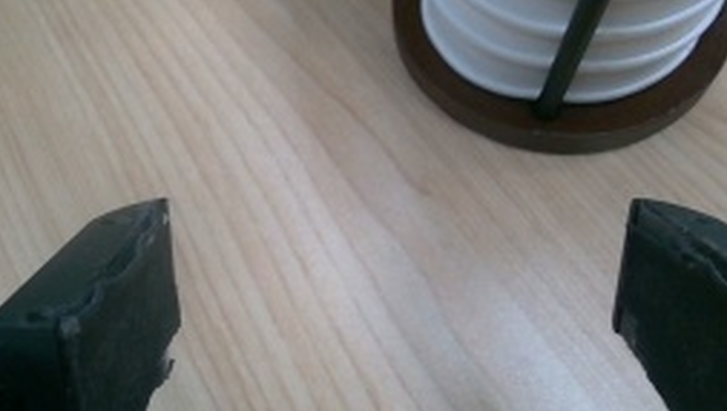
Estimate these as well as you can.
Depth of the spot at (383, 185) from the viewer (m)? 0.192 m
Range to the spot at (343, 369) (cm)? 16.9 cm
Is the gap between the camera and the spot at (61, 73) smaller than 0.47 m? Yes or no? yes
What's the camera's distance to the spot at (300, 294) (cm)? 17.9 cm
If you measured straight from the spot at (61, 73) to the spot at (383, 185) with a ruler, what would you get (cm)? 12.5 cm
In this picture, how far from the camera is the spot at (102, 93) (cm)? 21.5 cm
